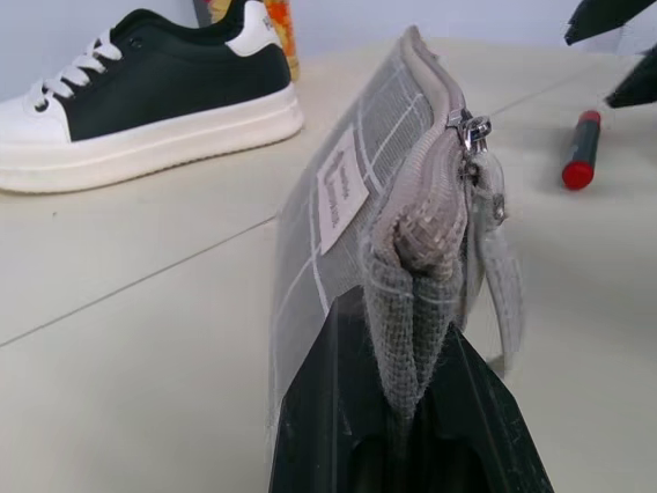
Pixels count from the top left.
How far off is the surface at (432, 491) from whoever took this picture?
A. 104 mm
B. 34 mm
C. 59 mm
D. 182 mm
C
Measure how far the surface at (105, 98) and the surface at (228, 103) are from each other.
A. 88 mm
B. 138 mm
A
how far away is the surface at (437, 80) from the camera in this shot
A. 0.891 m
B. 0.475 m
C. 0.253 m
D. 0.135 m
D
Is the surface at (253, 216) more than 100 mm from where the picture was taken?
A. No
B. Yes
B
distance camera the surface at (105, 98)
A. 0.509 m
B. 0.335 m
B
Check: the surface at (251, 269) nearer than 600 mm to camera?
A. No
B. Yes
B
